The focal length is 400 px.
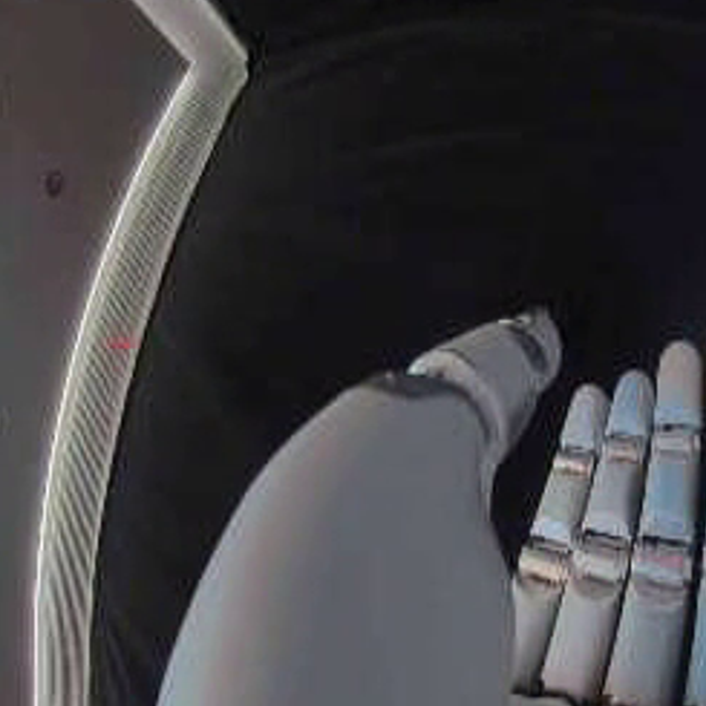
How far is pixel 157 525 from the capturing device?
884 mm

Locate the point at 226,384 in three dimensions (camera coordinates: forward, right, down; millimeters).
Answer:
(836, -272, 46)

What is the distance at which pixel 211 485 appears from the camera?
0.78 metres

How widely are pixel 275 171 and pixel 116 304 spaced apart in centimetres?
60.9

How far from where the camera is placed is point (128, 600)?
913mm

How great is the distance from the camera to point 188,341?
3.251 feet

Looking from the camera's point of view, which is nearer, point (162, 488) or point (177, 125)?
point (162, 488)

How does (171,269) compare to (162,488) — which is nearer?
(162,488)

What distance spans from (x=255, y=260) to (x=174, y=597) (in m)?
0.63

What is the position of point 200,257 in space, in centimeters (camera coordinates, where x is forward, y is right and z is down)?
(109.1, -43.0, -22.1)

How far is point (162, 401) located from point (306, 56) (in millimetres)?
918

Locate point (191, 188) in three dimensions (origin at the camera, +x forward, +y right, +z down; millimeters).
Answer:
(1299, -557, -455)

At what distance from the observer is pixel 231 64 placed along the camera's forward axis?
54.36 inches

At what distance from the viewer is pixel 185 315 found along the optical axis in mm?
1041

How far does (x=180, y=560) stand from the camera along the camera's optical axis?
79.5 centimetres

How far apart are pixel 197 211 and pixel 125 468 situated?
2.090 ft

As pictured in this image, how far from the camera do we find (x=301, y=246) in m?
0.85

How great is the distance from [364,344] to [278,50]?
44.90 inches

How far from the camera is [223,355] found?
873 millimetres

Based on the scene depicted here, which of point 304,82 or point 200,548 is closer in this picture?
point 200,548

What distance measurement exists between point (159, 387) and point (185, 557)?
0.40 m
